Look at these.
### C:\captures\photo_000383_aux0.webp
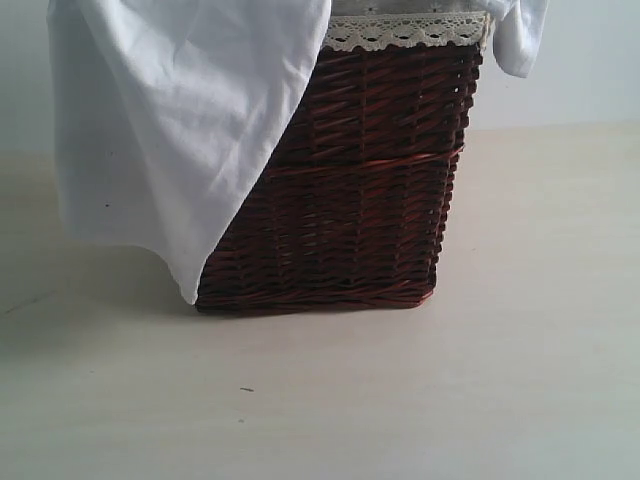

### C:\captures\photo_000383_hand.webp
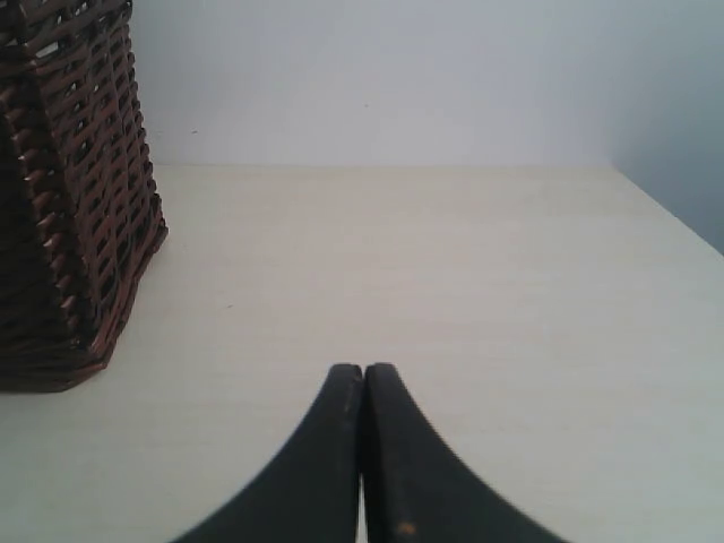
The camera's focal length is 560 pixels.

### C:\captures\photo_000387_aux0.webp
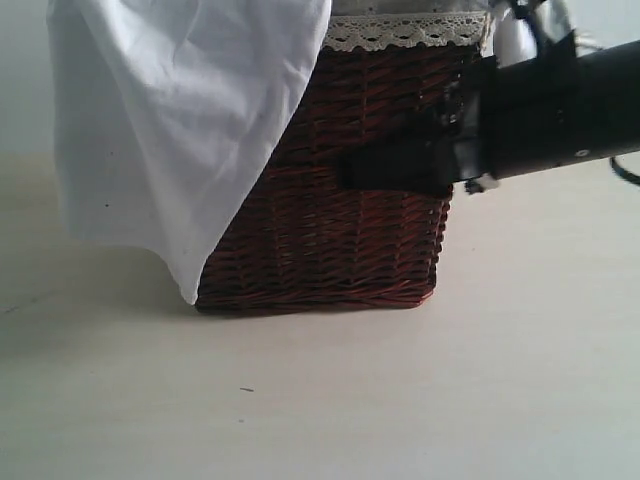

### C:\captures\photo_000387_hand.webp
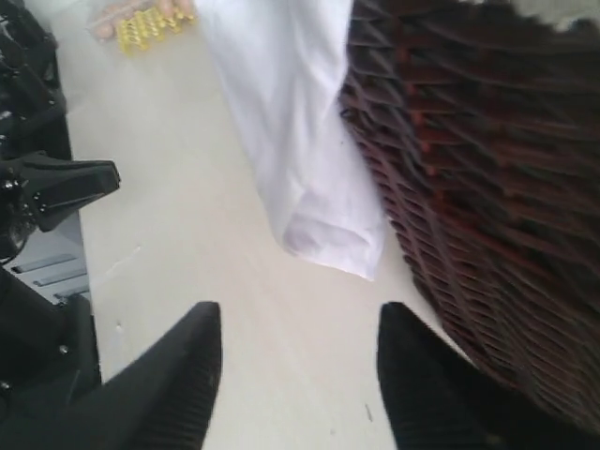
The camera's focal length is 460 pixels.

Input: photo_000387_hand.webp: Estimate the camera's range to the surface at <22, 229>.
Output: It's about 38.6 cm away.
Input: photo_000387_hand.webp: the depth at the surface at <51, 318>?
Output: 49.8 cm from the camera.
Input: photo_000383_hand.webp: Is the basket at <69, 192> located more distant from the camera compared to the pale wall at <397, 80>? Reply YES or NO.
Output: NO
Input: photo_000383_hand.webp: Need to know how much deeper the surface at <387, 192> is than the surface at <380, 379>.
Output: 53.5 cm farther.
